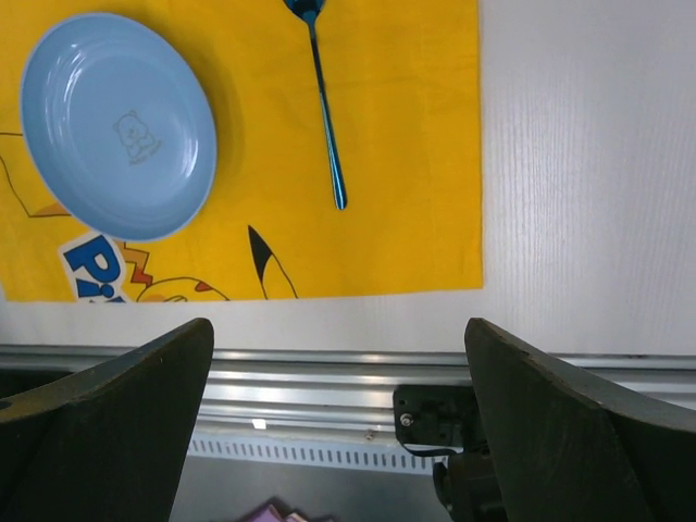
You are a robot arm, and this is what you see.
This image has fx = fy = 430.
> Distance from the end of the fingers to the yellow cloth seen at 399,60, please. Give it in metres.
0.269
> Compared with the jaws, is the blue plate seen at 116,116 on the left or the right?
left
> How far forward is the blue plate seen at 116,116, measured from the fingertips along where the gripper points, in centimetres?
28.5
